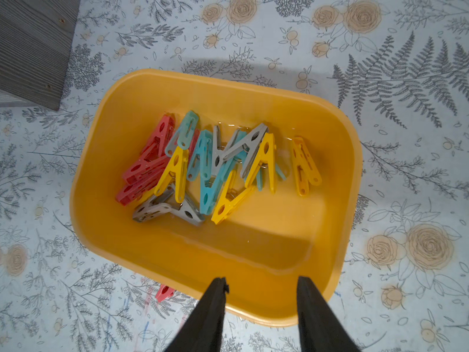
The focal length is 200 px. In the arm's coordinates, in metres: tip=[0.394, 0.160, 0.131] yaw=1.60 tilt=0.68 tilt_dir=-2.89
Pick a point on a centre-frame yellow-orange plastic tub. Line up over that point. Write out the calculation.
Centre-frame yellow-orange plastic tub: pixel (282, 238)
Spot straight below the gripper: (280, 251)
Error right in the image ≈ 0.001 m
Error up in the image ≈ 0.012 m
Image right, in the arm's axes = (cos(yaw), sin(yaw)) = (cos(1.60), sin(1.60)) = (-0.029, 1.000)
Image up, in the arm's axes = (-sin(yaw), cos(yaw)) = (-1.000, -0.029)
Move = error right × image right + error up × image up = 0.001 × (-0.029, 1.000) + 0.012 × (-1.000, -0.029) = (-0.012, 0.001) m
Goal = tip + move = (0.394, 0.160) + (-0.012, 0.001) = (0.382, 0.161) m
Distance to move = √((-0.012)² + 0.001²) = 0.012 m
Lined up before moving (within 0.02 m)? 0.012 < 0.02, so yes
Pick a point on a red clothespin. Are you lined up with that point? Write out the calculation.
Red clothespin: pixel (161, 295)
Spot straight below the gripper: (280, 251)
Error right in the image ≈ -0.128 m
Error up in the image ≈ -0.045 m
Image right, in the arm's axes = (cos(yaw), sin(yaw)) = (cos(1.60), sin(1.60)) = (-0.029, 1.000)
Image up, in the arm's axes = (-sin(yaw), cos(yaw)) = (-1.000, -0.029)
Move = error right × image right + error up × image up = -0.128 × (-0.029, 1.000) + (-0.045) × (-1.000, -0.029) = (0.049, -0.127) m
Goal = tip + move = (0.394, 0.160) + (0.049, -0.127) = (0.443, 0.033) m
Distance to move = √(0.049² + (-0.127)²) = 0.136 m
Lined up (within 0.02 m)? 0.136 ≥ 0.02, so no
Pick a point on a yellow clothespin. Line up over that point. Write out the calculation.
Yellow clothespin: pixel (264, 157)
Spot straight below the gripper: (280, 251)
Error right in the image ≈ -0.013 m
Error up in the image ≈ 0.088 m
Image right, in the arm's axes = (cos(yaw), sin(yaw)) = (cos(1.60), sin(1.60)) = (-0.029, 1.000)
Image up, in the arm's axes = (-sin(yaw), cos(yaw)) = (-1.000, -0.029)
Move = error right × image right + error up × image up = -0.013 × (-0.029, 1.000) + 0.088 × (-1.000, -0.029) = (-0.088, -0.016) m
Goal = tip + move = (0.394, 0.160) + (-0.088, -0.016) = (0.306, 0.144) m
Distance to move = √((-0.088)² + (-0.016)²) = 0.089 m
Lined up before moving (within 0.02 m)? 0.089 ≥ 0.02, so no
